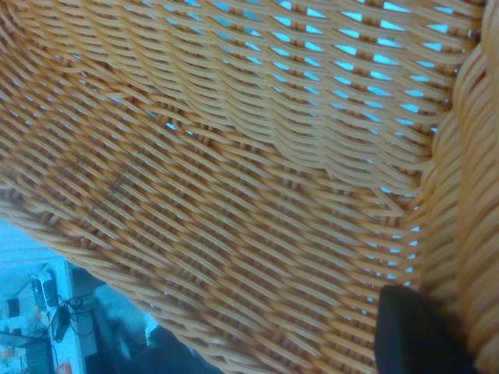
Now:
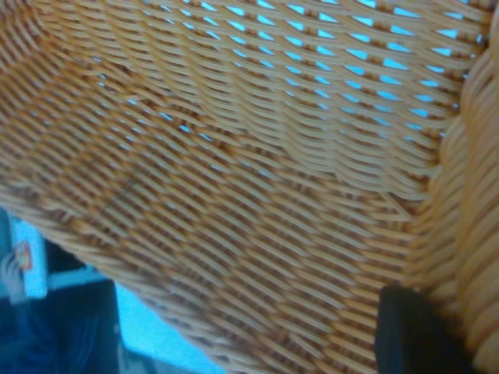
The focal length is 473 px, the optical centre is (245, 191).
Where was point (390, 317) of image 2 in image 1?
on the gripper
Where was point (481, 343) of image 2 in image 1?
on the gripper
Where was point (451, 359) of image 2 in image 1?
on the gripper
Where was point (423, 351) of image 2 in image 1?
on the gripper
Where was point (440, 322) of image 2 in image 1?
on the gripper
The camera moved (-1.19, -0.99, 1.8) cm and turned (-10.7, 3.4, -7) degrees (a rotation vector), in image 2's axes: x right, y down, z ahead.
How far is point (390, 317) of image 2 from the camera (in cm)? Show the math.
Match in image 1: it moves with the camera, so can't triangulate
Depth by eye ≈ 11.0 cm
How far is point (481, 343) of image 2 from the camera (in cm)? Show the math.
Match in image 1: it moves with the camera, so can't triangulate
Depth by eye ≈ 8.8 cm
